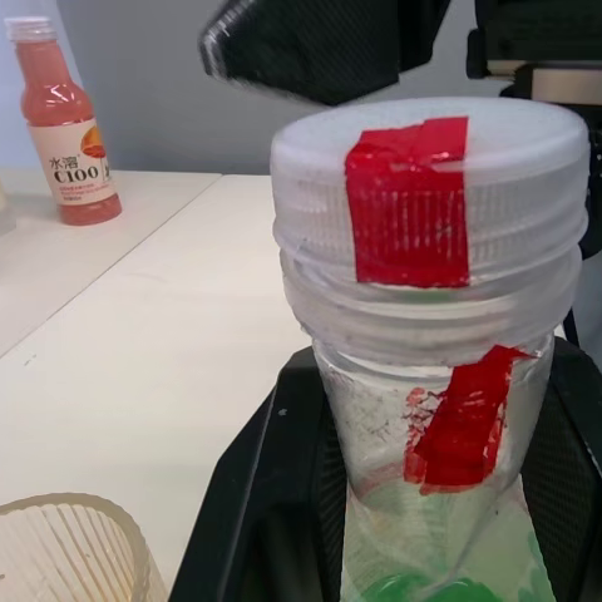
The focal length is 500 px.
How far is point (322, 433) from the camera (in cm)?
6.4
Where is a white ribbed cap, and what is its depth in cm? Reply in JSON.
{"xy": [534, 178], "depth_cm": 5.2}
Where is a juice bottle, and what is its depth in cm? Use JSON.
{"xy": [55, 107], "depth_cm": 49.0}
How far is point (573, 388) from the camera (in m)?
0.07
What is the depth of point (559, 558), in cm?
6.6
